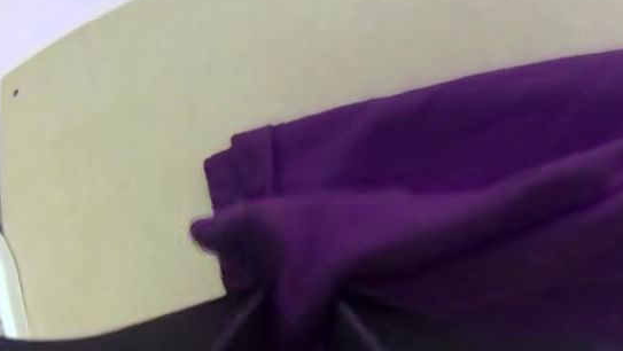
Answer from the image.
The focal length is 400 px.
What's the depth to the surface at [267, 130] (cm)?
Roughly 20 cm.
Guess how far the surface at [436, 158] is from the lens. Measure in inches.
Roughly 7 in.
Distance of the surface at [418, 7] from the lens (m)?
Roughly 0.22 m.
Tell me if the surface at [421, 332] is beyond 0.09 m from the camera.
No.
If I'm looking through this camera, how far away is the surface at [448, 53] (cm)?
Roughly 21 cm.
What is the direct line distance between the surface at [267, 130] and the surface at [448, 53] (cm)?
Roughly 11 cm.
